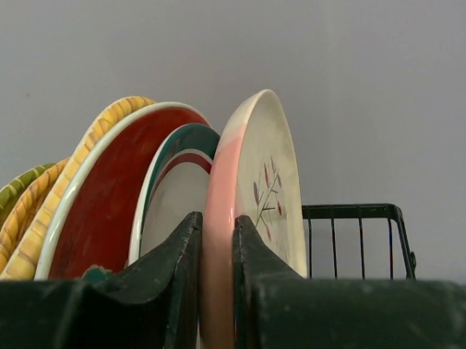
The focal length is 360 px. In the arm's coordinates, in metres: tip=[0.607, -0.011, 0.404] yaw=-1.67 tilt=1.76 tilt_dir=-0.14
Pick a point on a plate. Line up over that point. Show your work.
Plate: at (255, 179)
Spot straight below the gripper: (220, 222)
Offset right in the image ~ 0.012 m
Offset up in the image ~ 0.060 m
Image right, in the arm's axes = (cos(yaw), sin(yaw)) = (cos(-1.67), sin(-1.67)) = (-0.099, -0.995)
Image up, in the arm's axes = (-sin(yaw), cos(yaw)) = (0.995, -0.099)
Move = offset right * image right + offset up * image up = 0.012 * (-0.099, -0.995) + 0.060 * (0.995, -0.099) = (0.059, -0.018) m
New position = tip + move = (0.607, -0.011) + (0.059, -0.018) = (0.666, -0.029) m
Length of the move = sqrt(0.059**2 + (-0.018)**2) = 0.062 m
Lined up before moving (within 0.02 m)? 0.062 >= 0.02, so no
